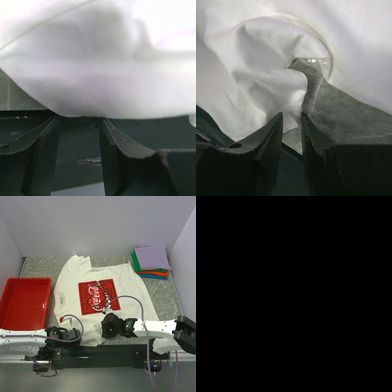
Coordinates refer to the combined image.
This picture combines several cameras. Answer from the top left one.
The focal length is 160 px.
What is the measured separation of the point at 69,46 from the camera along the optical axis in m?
0.117

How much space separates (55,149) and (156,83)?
0.334 feet

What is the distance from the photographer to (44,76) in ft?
0.387

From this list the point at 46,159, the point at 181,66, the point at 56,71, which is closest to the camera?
the point at 46,159

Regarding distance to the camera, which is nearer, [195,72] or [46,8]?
[46,8]

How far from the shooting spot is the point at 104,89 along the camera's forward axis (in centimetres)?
13.6

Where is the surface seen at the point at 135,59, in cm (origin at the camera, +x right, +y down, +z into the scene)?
(3.1, -3.2, 13.6)

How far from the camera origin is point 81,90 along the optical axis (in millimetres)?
130

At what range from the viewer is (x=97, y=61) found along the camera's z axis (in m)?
0.128

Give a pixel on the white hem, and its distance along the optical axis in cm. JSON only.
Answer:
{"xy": [98, 61], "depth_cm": 12.8}

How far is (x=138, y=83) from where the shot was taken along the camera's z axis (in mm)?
142

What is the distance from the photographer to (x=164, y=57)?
13.8cm

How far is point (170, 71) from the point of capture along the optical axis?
144 millimetres

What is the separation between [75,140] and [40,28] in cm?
11.5

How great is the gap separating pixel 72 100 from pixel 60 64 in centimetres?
3.2

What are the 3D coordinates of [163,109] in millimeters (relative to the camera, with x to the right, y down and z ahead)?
(59, 11, 150)

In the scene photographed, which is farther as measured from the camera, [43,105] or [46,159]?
[43,105]

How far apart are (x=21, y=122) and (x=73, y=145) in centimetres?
6.0
